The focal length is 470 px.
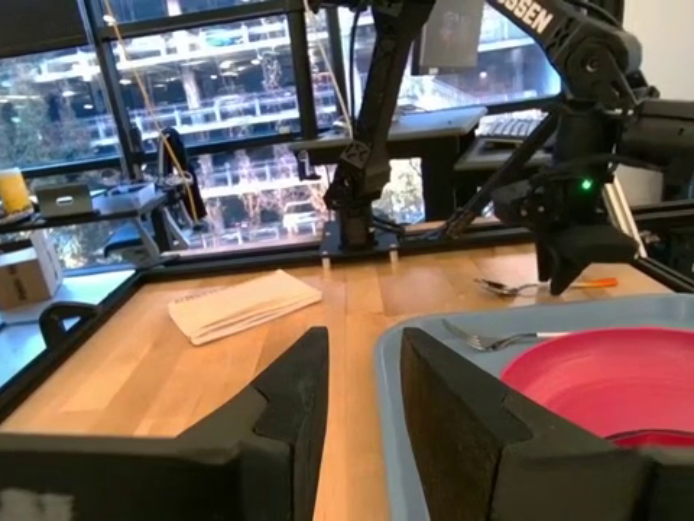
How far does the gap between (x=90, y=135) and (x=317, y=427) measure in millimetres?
3577

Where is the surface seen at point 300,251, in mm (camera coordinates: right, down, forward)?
(-87, -17, 855)

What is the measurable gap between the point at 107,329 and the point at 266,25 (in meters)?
2.807

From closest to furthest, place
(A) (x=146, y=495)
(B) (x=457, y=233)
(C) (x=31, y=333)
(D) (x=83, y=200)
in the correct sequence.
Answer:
(A) (x=146, y=495) < (B) (x=457, y=233) < (D) (x=83, y=200) < (C) (x=31, y=333)

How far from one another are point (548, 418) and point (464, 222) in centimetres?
75.3

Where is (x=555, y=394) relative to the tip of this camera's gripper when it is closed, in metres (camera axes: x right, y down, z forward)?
(0.162, 0.086, 0.269)

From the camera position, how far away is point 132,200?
2.057 metres

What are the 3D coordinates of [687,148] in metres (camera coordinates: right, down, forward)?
(0.311, -0.103, 0.444)

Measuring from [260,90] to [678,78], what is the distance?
2.340 m

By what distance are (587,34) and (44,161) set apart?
11.612 feet

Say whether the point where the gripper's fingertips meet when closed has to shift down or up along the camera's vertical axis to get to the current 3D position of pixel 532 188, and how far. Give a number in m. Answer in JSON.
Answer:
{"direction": "up", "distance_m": 0.097}

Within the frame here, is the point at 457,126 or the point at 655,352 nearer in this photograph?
the point at 655,352

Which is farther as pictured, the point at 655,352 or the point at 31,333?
the point at 31,333

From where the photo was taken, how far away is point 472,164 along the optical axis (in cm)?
110.2

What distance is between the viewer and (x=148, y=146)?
3.136m

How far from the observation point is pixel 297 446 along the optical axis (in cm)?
6.0

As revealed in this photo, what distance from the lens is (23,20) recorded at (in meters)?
2.829

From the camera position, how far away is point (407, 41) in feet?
2.007

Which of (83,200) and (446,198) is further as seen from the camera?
(83,200)

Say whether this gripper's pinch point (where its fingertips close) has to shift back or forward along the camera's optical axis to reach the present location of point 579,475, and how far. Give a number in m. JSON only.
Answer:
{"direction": "back", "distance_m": 0.065}

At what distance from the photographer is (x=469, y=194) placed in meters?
1.152

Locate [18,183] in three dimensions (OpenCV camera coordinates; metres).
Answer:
(-1.450, -0.342, 1.966)

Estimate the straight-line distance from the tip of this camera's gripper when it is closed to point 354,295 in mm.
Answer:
550

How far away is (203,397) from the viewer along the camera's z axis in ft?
1.518

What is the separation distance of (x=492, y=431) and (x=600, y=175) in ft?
1.662

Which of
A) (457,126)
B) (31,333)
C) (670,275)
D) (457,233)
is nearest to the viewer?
(670,275)

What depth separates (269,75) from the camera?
3014 millimetres
